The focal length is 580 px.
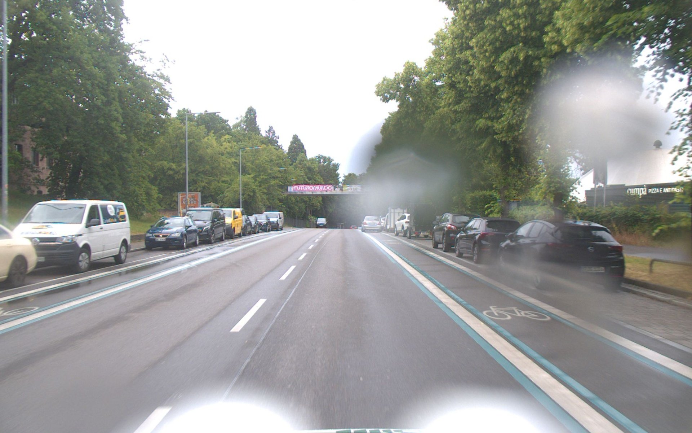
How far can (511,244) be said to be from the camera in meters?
14.7

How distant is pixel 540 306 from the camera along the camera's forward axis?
9778 mm

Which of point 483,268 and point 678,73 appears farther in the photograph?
point 483,268

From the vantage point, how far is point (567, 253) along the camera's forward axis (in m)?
12.1

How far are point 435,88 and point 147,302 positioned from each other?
96.1 ft

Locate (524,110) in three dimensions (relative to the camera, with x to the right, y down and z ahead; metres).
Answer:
(6.15, -3.47, 20.70)

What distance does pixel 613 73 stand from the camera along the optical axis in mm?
18646

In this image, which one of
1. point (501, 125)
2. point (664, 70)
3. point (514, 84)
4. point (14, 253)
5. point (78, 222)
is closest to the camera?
point (664, 70)

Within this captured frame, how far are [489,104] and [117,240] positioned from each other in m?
17.4

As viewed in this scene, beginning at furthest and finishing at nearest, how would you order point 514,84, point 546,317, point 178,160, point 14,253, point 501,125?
point 178,160 → point 501,125 → point 514,84 → point 14,253 → point 546,317

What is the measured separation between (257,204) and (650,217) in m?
58.3

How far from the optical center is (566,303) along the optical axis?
10.4 m

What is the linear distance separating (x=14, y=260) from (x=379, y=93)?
25772mm

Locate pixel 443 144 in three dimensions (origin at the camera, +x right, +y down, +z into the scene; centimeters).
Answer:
(539, -378, 3397)

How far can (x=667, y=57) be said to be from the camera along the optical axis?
36.7 feet

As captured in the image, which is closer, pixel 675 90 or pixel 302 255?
pixel 675 90

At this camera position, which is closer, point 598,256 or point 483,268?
point 598,256

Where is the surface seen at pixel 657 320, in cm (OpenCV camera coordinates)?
(455, 153, 866)

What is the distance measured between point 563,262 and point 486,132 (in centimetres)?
1636

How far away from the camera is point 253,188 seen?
74.3 metres

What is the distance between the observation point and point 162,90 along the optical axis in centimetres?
4512

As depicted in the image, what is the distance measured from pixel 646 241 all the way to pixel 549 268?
1279cm

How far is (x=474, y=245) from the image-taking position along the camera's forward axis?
19136mm
